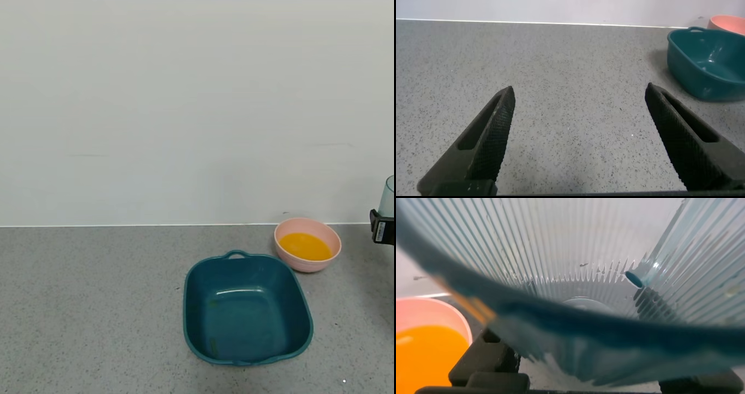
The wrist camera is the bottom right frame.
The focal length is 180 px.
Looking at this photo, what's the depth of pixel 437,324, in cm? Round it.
20cm or so.

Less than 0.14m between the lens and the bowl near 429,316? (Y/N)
N

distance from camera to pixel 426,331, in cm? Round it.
Roughly 20cm from the viewpoint.

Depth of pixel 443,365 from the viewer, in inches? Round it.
That's 8in.

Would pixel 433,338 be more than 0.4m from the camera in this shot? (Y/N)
N

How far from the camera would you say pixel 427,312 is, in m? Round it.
0.19m.

